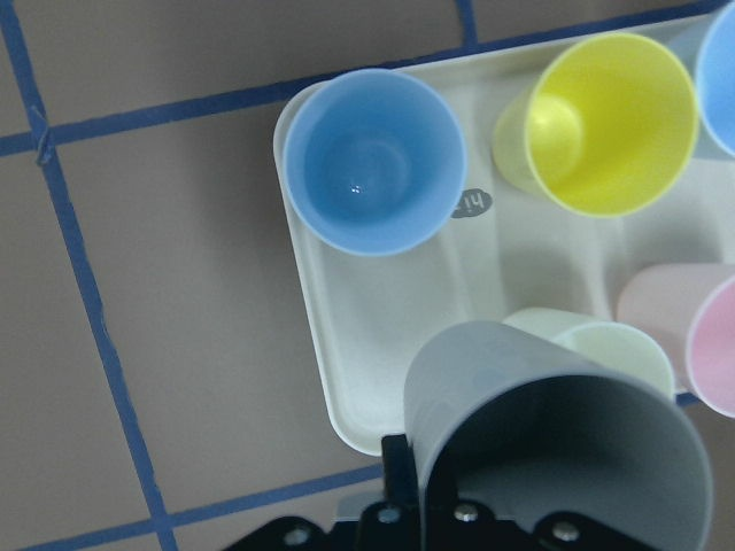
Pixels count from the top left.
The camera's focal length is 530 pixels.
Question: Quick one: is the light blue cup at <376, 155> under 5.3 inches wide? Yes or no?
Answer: Yes

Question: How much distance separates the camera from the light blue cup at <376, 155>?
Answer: Roughly 11.7 inches.

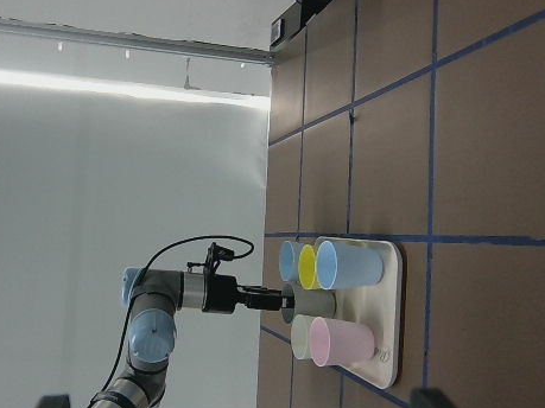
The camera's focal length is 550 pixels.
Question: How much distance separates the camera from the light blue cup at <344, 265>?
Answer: Roughly 33.0 inches.

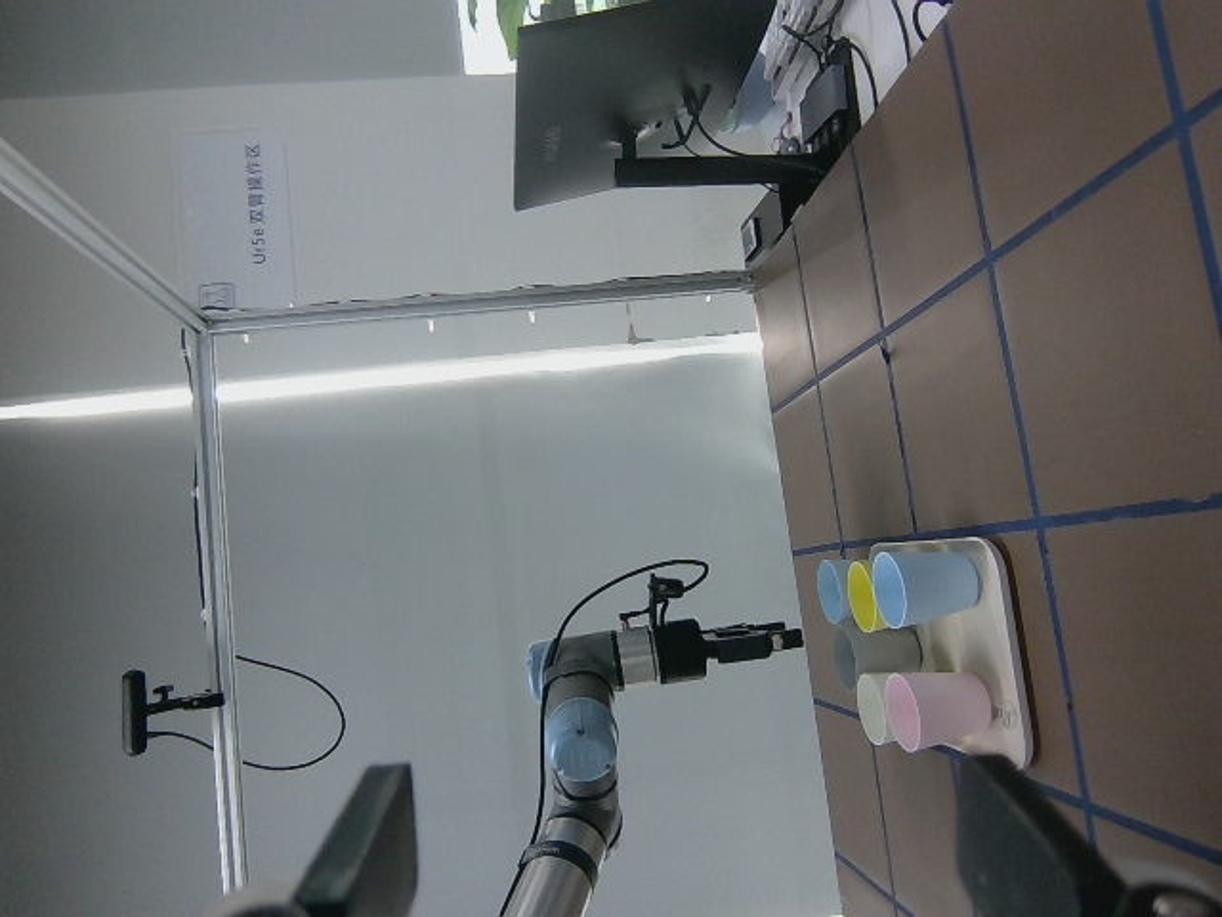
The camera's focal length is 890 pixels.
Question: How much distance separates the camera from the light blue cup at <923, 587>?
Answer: Roughly 33.9 inches.

